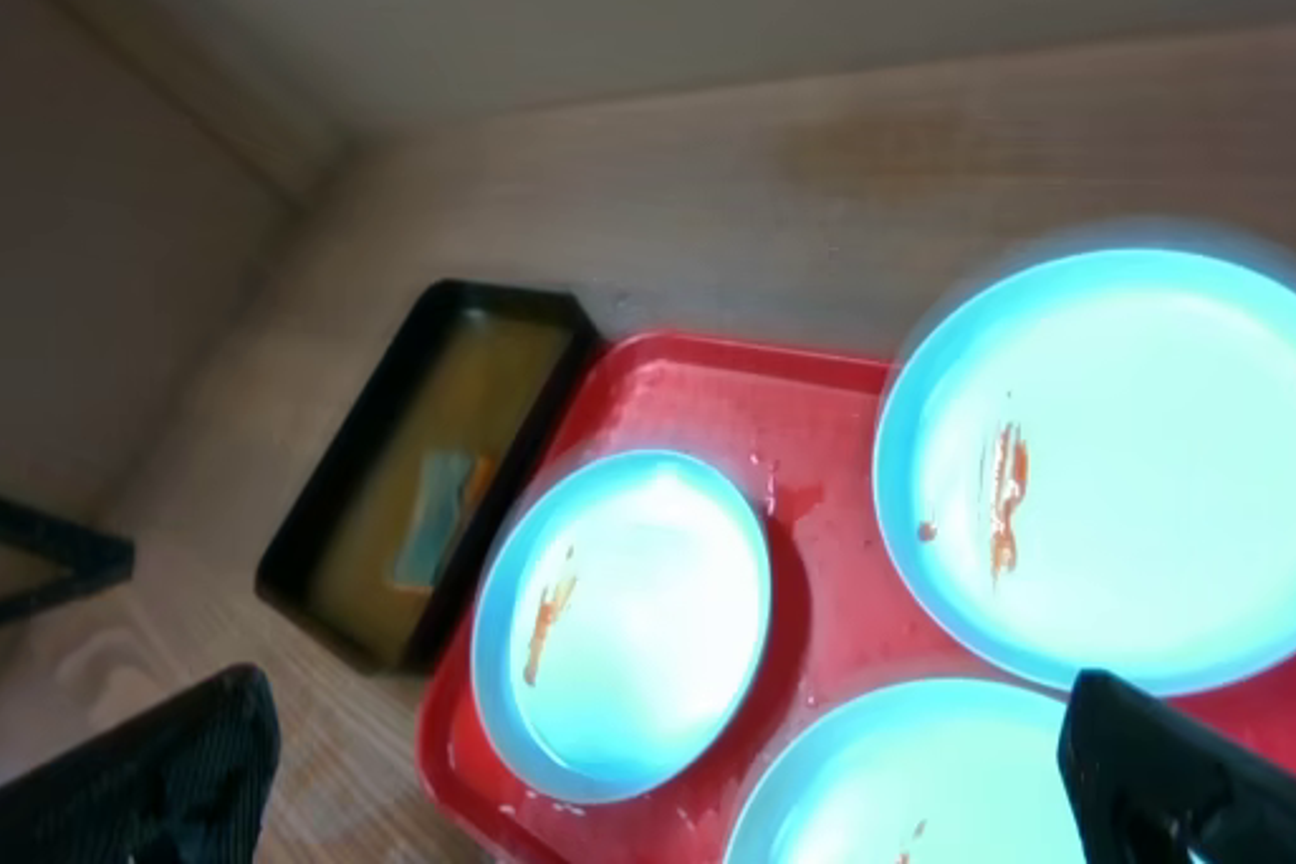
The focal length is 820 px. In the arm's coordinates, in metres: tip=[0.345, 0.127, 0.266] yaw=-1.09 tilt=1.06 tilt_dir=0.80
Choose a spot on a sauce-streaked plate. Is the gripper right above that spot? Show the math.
Sauce-streaked plate: pixel (915, 779)
Spot straight below the gripper: (1035, 843)
Gap right in the image ≈ -0.039 m
Gap up in the image ≈ 0.024 m
Image right, in the arm's axes = (cos(yaw), sin(yaw)) = (cos(-1.09), sin(-1.09)) = (0.462, -0.887)
Image up, in the arm's axes = (-sin(yaw), cos(yaw)) = (0.887, 0.462)
Move = gap right × image right + gap up × image up = -0.039 × (0.462, -0.887) + 0.024 × (0.887, 0.462) = (0.003, 0.046) m
New position = tip + move = (0.345, 0.127) + (0.003, 0.046) = (0.348, 0.173) m
Length of the move = √(0.003² + 0.046²) = 0.046 m
Lined up (within 0.02 m)? 0.046 ≥ 0.02, so no
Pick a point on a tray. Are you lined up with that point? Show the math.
Tray: pixel (769, 408)
Spot straight below the gripper: (1035, 843)
Gap right in the image ≈ -0.094 m
Gap up in the image ≈ 0.217 m
Image right, in the arm's axes = (cos(yaw), sin(yaw)) = (cos(-1.09), sin(-1.09)) = (0.462, -0.887)
Image up, in the arm's axes = (-sin(yaw), cos(yaw)) = (0.887, 0.462)
Move = gap right × image right + gap up × image up = -0.094 × (0.462, -0.887) + 0.217 × (0.887, 0.462) = (0.149, 0.184) m
New position = tip + move = (0.345, 0.127) + (0.149, 0.184) = (0.494, 0.311) m
Length of the move = √(0.149² + 0.184²) = 0.237 m
Lined up (within 0.02 m)? 0.237 ≥ 0.02, so no
